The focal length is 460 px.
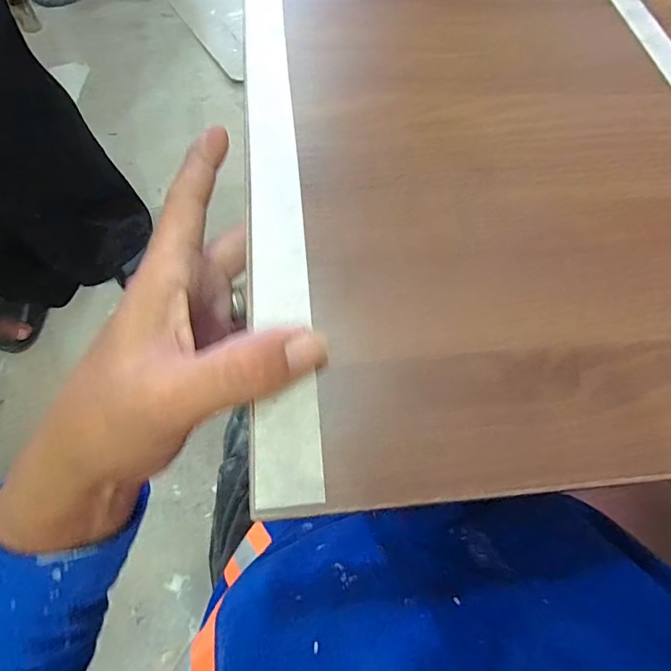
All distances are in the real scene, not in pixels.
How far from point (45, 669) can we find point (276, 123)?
30.3 cm

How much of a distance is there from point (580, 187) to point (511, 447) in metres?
0.149

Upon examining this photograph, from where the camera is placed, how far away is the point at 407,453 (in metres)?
0.178

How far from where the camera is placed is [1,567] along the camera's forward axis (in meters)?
0.211

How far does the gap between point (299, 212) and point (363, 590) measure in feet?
0.632

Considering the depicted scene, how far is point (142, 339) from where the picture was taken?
0.590 feet

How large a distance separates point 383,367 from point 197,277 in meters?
0.095

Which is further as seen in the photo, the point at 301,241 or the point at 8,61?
the point at 8,61

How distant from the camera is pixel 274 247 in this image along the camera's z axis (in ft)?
0.675

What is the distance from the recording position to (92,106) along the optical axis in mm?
1199

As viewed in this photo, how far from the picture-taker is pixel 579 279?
218 mm

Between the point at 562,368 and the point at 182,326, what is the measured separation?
0.159m

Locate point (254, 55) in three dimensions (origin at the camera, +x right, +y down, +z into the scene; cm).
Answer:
(-4.9, -17.0, 25.6)

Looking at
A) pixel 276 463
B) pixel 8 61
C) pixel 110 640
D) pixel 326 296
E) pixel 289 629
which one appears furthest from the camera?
pixel 110 640

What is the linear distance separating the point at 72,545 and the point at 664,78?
0.433 m

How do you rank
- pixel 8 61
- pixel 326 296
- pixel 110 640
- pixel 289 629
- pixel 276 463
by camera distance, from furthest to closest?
1. pixel 110 640
2. pixel 8 61
3. pixel 289 629
4. pixel 326 296
5. pixel 276 463

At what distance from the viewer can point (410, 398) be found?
186 mm

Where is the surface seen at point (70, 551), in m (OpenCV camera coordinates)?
(-0.119, 0.095, 0.217)

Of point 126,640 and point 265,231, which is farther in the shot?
point 126,640

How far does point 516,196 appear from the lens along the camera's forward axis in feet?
0.772

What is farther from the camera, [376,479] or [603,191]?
[603,191]

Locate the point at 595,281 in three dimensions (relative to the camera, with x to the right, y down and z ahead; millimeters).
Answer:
(123, -27, 218)

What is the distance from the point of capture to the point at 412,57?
0.283 m
